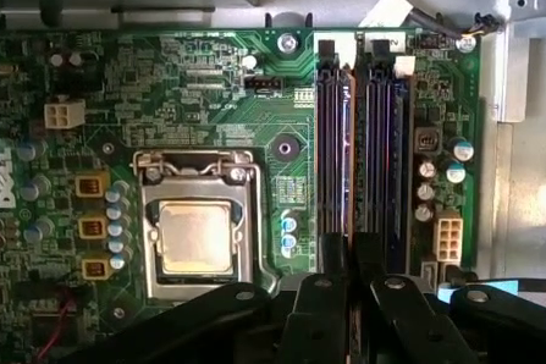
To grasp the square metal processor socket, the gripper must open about 30 mm.
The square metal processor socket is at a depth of 203 mm.
